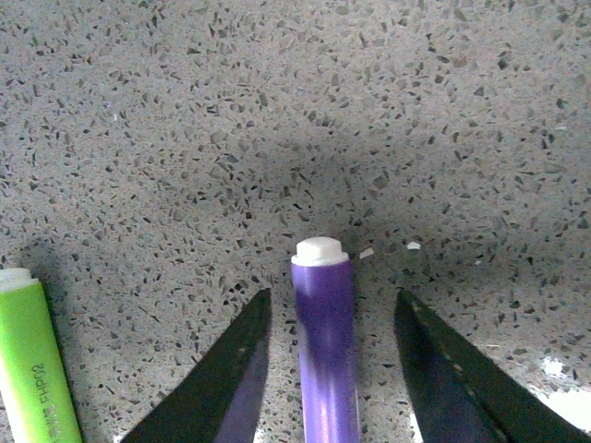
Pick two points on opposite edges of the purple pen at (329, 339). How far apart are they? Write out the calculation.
True size ≈ 1.5 cm
Edge pixels: (298, 342), (354, 338)
Size in pixels = √((354 − 298)² + (342 − 338)²) = 56 px
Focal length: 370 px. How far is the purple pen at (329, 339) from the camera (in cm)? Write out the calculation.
Distance = focal length × true size ÷ size in pixels = 370 × 1.5 ÷ 56 = 9.9 cm
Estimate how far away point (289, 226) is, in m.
0.102
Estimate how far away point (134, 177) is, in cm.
10.8
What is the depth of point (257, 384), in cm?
8.7
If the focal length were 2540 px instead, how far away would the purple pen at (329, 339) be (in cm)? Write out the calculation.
Distance = focal length × true size ÷ size in pixels = 2540 × 1.5 ÷ 56 = 68.0 cm
